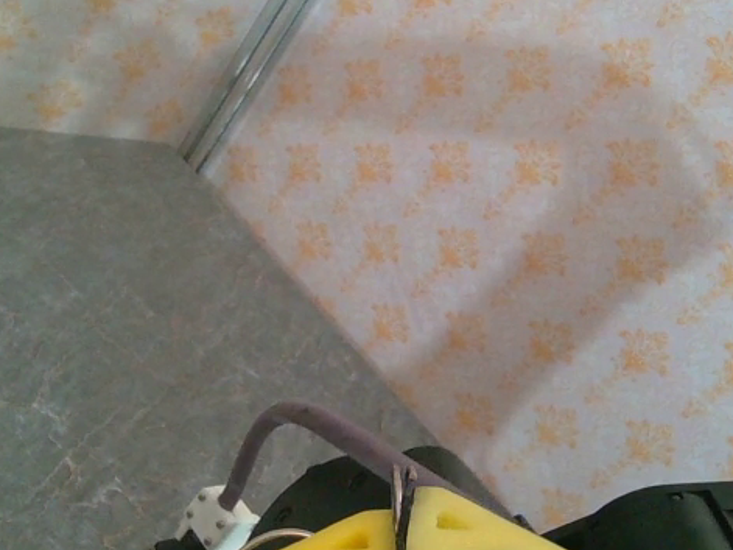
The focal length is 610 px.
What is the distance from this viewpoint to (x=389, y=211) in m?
0.71

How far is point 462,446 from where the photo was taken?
702mm

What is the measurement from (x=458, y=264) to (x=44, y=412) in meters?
0.43

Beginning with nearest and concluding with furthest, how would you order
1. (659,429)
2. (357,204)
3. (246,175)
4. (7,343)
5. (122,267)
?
(7,343) < (122,267) < (659,429) < (357,204) < (246,175)

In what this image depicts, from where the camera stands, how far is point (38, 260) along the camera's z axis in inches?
19.58

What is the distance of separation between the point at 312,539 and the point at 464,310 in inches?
24.29

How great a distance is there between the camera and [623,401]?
61.3 cm

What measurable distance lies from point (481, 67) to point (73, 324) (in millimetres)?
462

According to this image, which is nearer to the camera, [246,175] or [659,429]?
[659,429]

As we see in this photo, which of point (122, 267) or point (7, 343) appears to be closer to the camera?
point (7, 343)

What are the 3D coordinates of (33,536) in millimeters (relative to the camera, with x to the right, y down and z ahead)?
(-185, 145, 339)

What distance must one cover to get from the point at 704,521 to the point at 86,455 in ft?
1.18

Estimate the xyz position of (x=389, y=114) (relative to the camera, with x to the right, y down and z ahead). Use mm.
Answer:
(27, -181, 700)

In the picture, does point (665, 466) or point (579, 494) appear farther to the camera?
point (579, 494)

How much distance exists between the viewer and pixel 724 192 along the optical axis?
1.815ft

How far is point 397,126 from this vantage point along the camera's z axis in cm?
69.7

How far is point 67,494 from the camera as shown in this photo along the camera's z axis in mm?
369

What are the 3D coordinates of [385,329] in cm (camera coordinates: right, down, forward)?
(2.3, 6.6, 73.2)

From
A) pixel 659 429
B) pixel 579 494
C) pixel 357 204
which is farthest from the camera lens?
pixel 357 204

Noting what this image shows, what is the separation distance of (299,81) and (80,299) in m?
0.39

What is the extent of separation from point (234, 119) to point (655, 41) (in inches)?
19.27

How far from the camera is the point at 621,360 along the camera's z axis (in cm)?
61.0

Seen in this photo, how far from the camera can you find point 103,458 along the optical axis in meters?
0.40
